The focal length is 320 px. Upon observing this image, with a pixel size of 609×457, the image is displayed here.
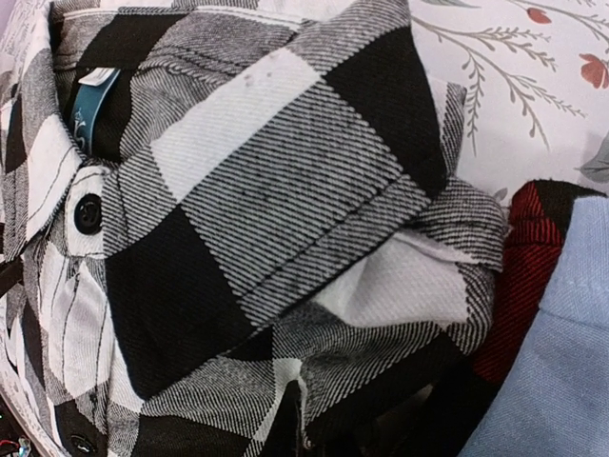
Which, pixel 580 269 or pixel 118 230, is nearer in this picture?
pixel 580 269

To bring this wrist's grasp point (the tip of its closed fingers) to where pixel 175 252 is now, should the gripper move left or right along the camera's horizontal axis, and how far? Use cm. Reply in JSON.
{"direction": "left", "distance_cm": 2.7}

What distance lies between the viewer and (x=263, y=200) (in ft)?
0.19

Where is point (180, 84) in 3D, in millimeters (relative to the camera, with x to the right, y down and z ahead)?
(-34, -39, 78)

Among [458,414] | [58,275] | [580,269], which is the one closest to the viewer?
[580,269]

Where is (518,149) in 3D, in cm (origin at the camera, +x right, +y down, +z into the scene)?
(5.8, -2.1, 7.5)

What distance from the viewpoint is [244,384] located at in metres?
0.08

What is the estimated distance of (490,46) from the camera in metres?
0.08

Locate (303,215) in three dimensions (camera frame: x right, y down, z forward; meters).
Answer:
(-0.001, -0.002, 0.057)

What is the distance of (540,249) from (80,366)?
0.13m

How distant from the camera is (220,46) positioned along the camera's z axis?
0.257 feet

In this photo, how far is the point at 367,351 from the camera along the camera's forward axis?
61 mm

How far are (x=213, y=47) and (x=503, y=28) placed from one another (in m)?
0.09

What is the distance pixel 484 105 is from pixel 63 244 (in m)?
0.13

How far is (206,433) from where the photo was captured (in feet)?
0.28

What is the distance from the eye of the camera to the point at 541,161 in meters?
0.07

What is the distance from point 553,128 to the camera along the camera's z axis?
0.07m

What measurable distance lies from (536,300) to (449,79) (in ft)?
0.21

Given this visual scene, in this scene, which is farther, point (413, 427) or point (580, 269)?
point (413, 427)

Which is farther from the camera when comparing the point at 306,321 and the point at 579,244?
the point at 306,321

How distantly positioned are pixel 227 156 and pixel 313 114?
1.8 cm

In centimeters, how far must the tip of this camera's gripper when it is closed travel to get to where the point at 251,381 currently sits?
2.4

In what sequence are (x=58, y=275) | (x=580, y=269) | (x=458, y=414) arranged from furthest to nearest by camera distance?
(x=58, y=275)
(x=458, y=414)
(x=580, y=269)

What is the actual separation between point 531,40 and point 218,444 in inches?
6.22

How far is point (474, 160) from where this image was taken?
0.08 metres

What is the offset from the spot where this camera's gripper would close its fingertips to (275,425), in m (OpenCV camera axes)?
(-0.009, -0.005, -0.026)
